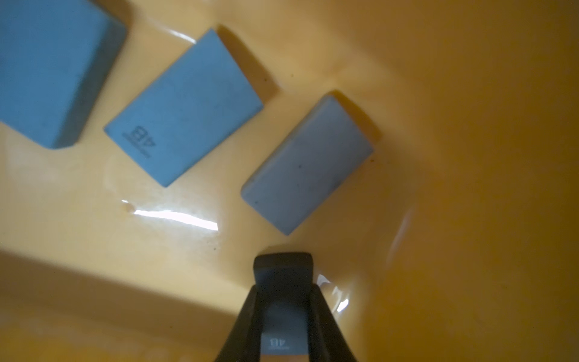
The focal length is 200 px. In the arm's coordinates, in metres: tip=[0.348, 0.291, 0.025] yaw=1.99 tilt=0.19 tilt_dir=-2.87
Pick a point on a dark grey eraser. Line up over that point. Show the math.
Dark grey eraser: at (284, 332)
Spot straight below the gripper: (286, 296)
Gap right in the image ≈ -0.002 m
Gap up in the image ≈ -0.011 m
Image right, in the arm's axes = (cos(yaw), sin(yaw)) = (cos(1.99), sin(1.99)) = (-0.407, 0.913)
Image up, in the arm's axes = (-sin(yaw), cos(yaw)) = (-0.913, -0.407)
Move = gap right × image right + gap up × image up = -0.002 × (-0.407, 0.913) + (-0.011) × (-0.913, -0.407) = (0.011, 0.003) m
Goal = tip + move = (0.348, 0.291) + (0.011, 0.003) = (0.359, 0.294) m
Distance to move = √(0.011² + 0.003²) = 0.011 m
Lined up to begin with (within 0.02 m)? 0.011 < 0.02, so yes
